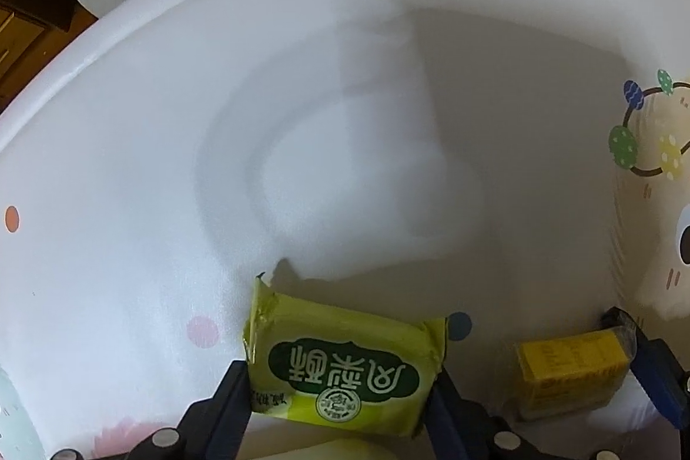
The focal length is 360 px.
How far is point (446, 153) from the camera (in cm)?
10.7
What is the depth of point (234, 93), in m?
0.106
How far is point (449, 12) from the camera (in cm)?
9.5
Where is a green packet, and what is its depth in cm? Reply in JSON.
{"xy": [322, 363], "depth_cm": 10.7}
